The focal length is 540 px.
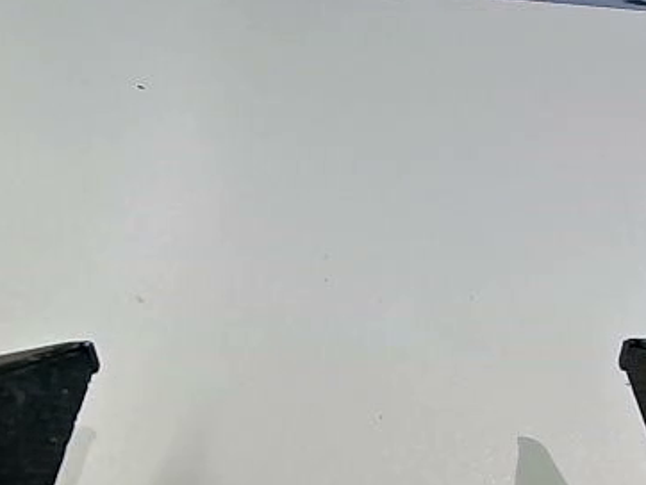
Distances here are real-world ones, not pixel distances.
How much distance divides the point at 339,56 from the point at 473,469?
7.24 inches

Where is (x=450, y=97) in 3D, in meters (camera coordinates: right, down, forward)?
(0.050, -0.056, 0.221)

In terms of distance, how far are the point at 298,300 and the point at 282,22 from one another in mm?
162

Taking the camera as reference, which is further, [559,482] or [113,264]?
[113,264]

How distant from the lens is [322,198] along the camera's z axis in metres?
0.175

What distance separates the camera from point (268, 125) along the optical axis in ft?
0.662

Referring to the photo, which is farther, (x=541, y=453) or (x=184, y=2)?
(x=184, y=2)

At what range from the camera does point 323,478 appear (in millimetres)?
106

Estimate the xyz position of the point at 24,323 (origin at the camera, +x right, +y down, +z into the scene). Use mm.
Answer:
(-73, 20, 135)

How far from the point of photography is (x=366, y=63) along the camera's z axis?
238mm

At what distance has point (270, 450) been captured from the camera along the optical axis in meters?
0.111

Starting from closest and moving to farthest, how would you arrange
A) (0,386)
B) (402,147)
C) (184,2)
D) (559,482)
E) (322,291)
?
(0,386)
(559,482)
(322,291)
(402,147)
(184,2)

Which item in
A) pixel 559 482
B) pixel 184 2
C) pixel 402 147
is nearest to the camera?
pixel 559 482

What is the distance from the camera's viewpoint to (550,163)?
0.194 metres

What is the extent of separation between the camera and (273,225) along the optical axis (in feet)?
0.543

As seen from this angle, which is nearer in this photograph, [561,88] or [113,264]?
[113,264]

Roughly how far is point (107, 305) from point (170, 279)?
0.017 m

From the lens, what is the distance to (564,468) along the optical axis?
0.351 ft

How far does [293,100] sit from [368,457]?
0.145m

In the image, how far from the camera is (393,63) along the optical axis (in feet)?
0.784

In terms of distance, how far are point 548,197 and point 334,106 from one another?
0.085 m

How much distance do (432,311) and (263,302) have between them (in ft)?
0.148

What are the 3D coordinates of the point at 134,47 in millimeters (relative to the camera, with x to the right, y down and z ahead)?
(-76, -77, 239)
